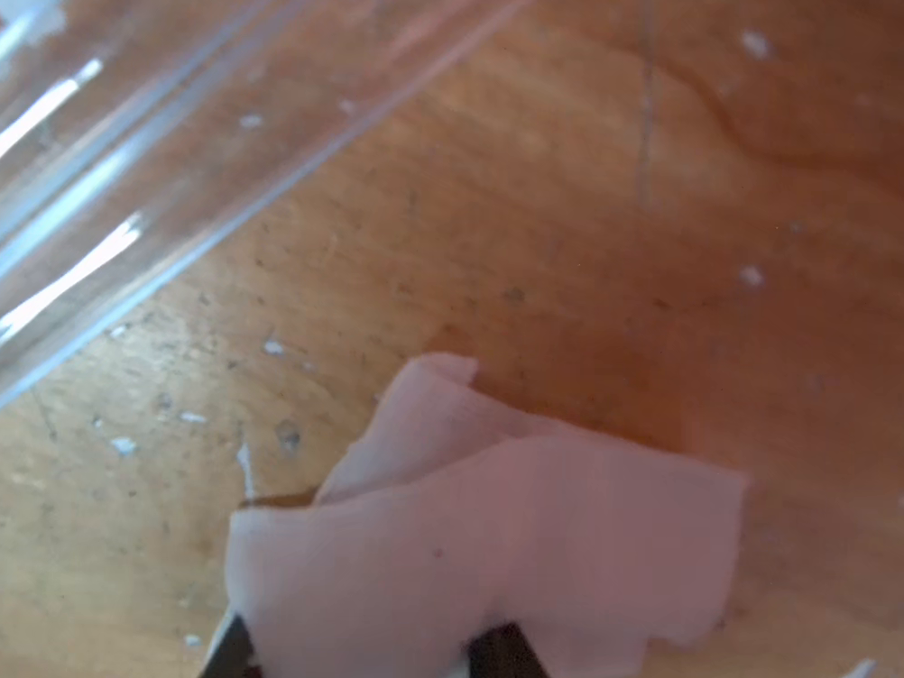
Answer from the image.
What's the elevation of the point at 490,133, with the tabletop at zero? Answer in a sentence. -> It's 0.0 cm up.
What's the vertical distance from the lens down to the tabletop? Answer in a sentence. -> The camera is at 7.7 cm.
